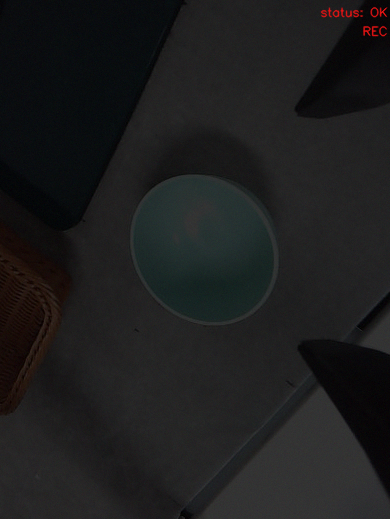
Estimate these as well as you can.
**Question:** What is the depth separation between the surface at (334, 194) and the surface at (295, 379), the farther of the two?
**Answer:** 2.8 inches.

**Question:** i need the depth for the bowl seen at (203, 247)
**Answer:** 15.3 inches.

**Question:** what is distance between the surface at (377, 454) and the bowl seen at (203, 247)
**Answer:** 12.2 inches.

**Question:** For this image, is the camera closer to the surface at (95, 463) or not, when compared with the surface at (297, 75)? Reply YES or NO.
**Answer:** NO.

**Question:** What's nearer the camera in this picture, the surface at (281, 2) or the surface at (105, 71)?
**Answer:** The surface at (281, 2).

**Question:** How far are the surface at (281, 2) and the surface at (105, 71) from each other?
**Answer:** 6.1 inches.

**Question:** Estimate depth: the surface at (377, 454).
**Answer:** 3.3 inches.

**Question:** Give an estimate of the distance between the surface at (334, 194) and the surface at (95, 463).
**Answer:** 16.9 inches.

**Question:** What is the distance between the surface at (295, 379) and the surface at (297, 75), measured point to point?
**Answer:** 10.2 inches.

